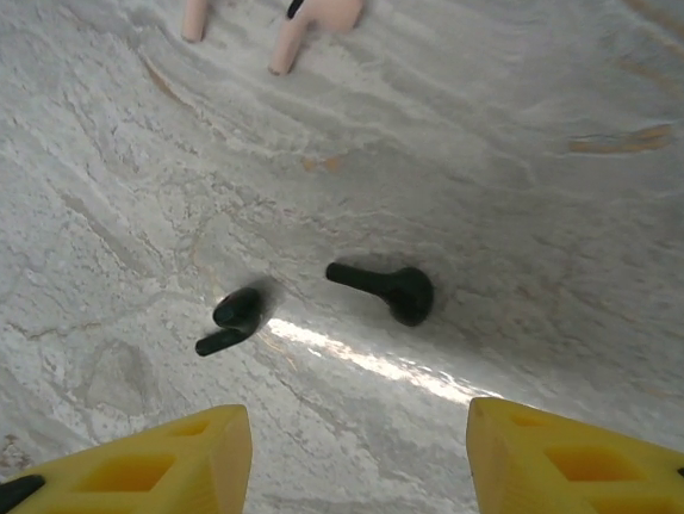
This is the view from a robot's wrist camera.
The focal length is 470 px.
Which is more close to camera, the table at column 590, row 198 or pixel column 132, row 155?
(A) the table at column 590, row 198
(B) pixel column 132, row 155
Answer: A
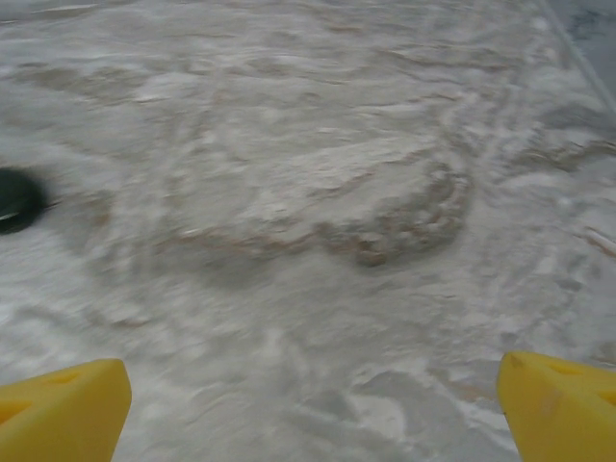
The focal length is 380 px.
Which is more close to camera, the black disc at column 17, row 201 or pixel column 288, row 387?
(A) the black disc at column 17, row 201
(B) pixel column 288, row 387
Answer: B
